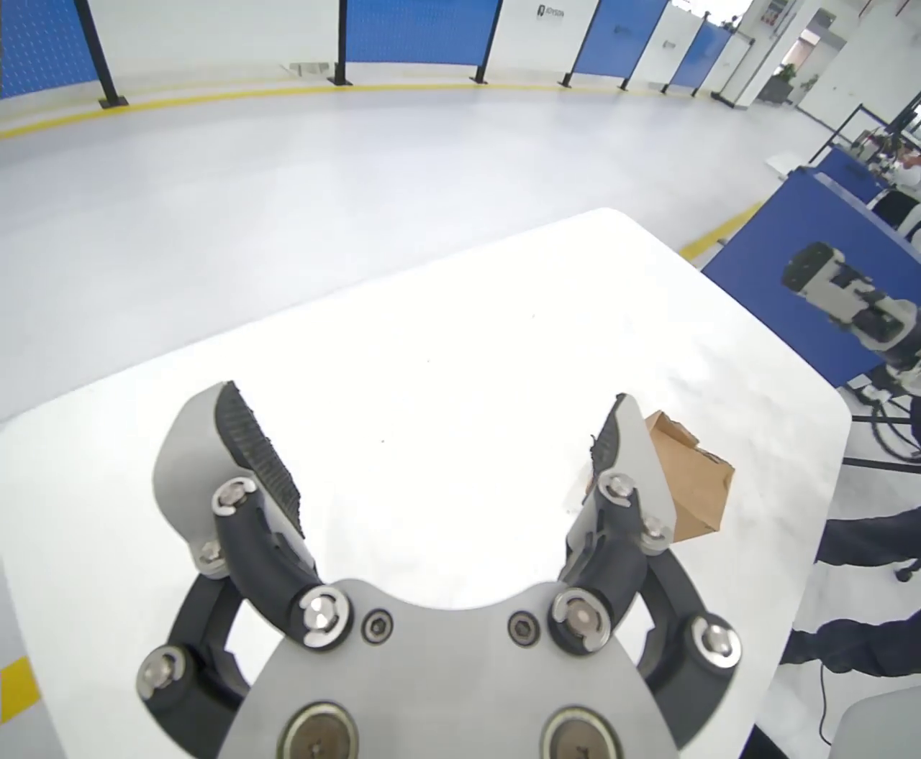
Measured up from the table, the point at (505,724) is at 25 centimeters.
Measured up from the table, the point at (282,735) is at 24 centimeters.
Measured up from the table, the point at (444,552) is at 0 centimeters.
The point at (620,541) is 24 centimeters above the table.
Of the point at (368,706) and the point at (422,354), the point at (368,706) is higher.
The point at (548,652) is 25 centimeters above the table.
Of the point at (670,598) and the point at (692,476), the point at (692,476) is lower.
